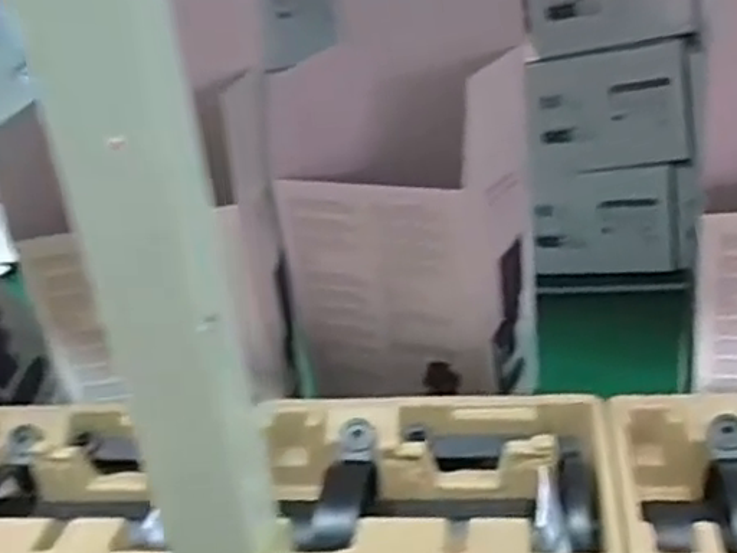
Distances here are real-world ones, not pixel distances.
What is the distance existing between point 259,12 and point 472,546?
0.57 meters

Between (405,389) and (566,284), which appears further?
(566,284)

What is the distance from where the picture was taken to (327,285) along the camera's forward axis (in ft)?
2.17

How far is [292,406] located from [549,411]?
0.17 m

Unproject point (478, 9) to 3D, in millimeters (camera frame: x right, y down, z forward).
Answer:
(103, -250, 817)

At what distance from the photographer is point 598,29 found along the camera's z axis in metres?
0.79

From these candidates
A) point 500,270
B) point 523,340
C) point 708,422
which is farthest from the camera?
point 523,340

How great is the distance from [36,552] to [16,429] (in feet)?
0.43

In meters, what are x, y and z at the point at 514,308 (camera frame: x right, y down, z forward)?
(0.115, 0.025, 0.688)

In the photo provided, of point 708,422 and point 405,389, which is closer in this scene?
point 708,422

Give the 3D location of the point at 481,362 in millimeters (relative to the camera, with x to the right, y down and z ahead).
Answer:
(84, 64, 655)

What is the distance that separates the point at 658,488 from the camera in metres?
0.55

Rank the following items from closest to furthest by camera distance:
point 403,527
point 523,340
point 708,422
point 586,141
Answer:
point 403,527 < point 708,422 < point 523,340 < point 586,141

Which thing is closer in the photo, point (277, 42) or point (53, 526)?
point (53, 526)

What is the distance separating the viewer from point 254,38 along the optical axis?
85.5 cm

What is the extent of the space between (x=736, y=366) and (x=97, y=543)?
1.286 ft

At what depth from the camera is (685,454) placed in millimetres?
542

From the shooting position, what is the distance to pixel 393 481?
55.9cm

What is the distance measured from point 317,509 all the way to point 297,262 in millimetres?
223

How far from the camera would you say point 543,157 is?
849mm

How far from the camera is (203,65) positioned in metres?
0.85

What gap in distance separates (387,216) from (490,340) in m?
0.12

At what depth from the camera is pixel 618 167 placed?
83.3cm
